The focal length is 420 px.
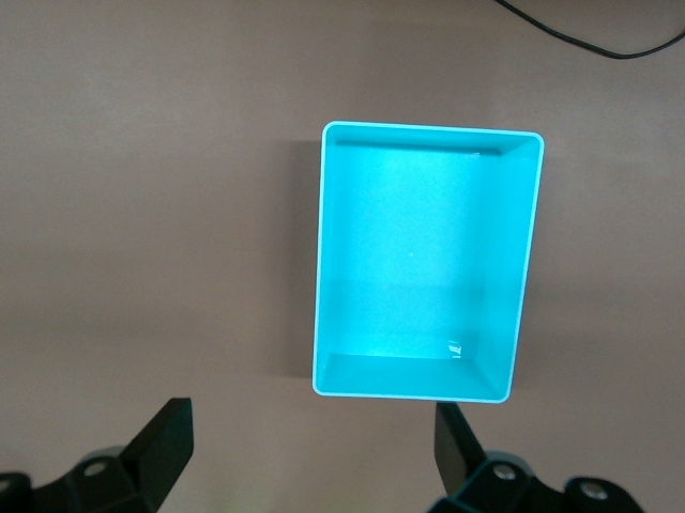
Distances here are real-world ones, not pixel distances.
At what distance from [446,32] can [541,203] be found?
25.8cm

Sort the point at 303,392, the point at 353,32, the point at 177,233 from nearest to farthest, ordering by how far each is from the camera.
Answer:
the point at 353,32 → the point at 177,233 → the point at 303,392

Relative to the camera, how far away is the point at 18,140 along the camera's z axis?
0.547 m

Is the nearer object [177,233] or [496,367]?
[496,367]

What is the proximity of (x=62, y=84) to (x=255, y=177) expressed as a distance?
27.6 centimetres

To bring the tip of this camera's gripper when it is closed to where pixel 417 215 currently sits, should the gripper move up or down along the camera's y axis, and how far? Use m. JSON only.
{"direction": "up", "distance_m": 0.118}

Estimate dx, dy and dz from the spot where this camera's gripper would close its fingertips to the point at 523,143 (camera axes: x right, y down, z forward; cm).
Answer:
(21.7, -19.2, 31.1)

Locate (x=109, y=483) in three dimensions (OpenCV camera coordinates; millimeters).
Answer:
(-57, 55, 100)

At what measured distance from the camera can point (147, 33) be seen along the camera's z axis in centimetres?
52.6

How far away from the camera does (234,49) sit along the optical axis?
1.736ft

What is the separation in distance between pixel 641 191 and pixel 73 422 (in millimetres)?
884

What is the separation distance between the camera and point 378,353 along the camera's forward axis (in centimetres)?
60.2

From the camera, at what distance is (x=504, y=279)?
518 mm

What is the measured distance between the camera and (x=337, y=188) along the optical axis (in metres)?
0.558

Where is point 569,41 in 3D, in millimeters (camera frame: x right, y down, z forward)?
(290, -280, 528)

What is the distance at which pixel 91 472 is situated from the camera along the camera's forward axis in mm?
103

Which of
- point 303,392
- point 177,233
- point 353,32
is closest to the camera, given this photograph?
point 353,32

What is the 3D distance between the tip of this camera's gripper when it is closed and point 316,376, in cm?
33.5

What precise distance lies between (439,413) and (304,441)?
54.2 cm

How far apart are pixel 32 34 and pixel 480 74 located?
1.891 ft

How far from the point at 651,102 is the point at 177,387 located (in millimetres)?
766

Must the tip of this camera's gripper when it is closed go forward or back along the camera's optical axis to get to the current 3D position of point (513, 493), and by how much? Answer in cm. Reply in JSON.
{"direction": "back", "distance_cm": 6.8}

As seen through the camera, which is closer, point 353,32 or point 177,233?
point 353,32

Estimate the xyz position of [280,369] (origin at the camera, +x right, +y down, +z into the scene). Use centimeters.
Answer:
(-9.4, 16.2, 60.4)

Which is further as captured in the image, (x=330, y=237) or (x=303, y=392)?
(x=303, y=392)

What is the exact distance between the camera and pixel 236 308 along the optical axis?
58.8 cm

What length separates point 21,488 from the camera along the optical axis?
99 millimetres
